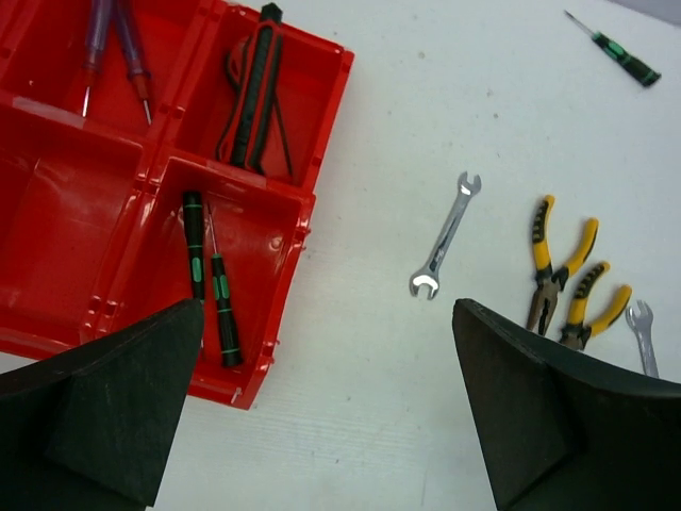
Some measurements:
**Would turning the camera to the right make the red tray at column 93, row 249 drift toward the edge of the frame? Answer in JSON.**
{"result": "yes"}

**Suppose you trimmed away the left half of the picture. Would most of the red tray at column 93, row 249 remain? Answer in JSON.**
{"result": "no"}

